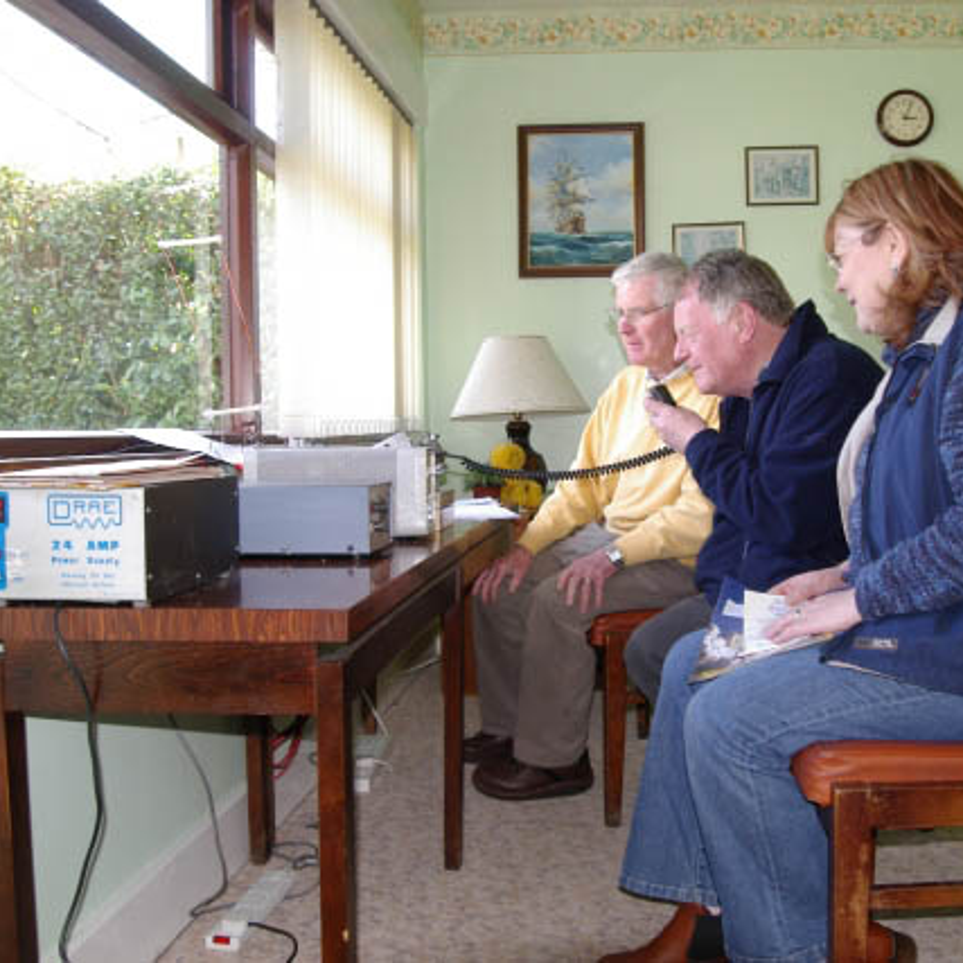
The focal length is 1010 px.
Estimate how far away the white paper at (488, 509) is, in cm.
213.7
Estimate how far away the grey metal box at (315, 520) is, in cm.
142.0
